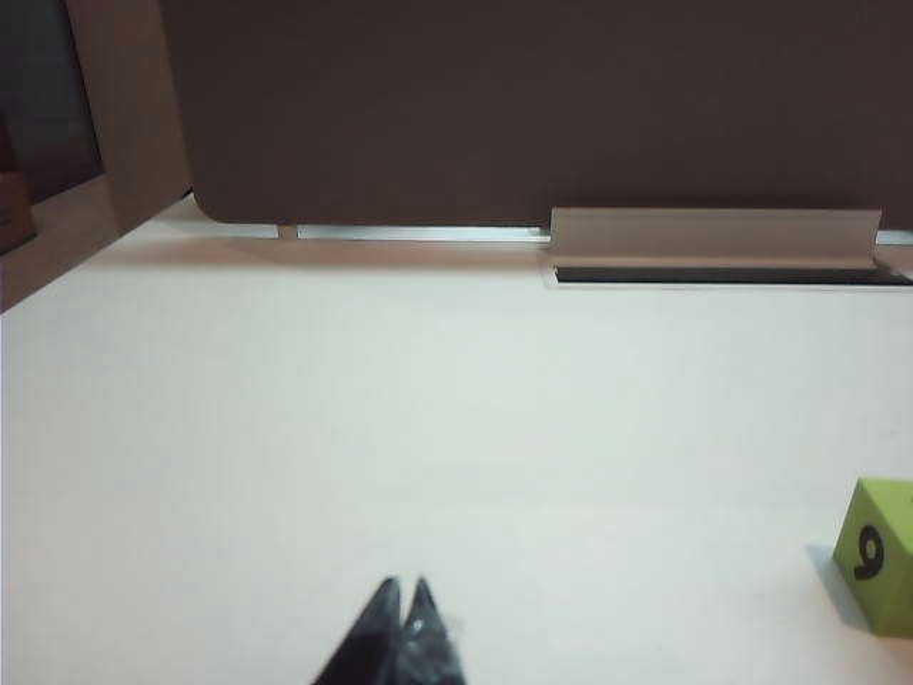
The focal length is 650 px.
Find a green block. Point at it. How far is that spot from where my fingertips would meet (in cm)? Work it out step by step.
Where the fingertips would meet: at (405, 603), depth ≈ 9.5 cm
Green block: at (880, 551), depth ≈ 28.4 cm
Ahead = object depth − fingertip depth = 28.4 − 9.5 = 18.9 cm
Right of the fingertips ≈ 18.9 cm
Down from the fingertips ≈ 5.3 cm
Straight-line distance = √(ahead² + right² + down²) = √(18.9² + 18.9² + 5.3²) = 27.2 cm
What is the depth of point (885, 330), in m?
0.576
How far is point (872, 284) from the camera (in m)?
0.677
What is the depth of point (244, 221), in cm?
80.5
